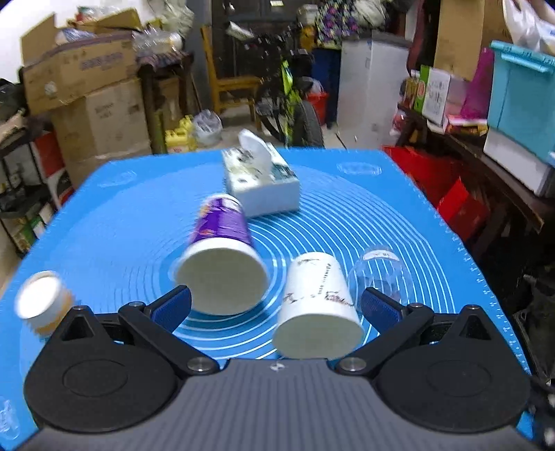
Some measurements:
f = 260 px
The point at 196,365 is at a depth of 5.8 centimetres.
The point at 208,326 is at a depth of 22.3 centimetres.
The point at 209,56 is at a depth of 157.5 centimetres.
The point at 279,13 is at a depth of 220.0 centimetres.
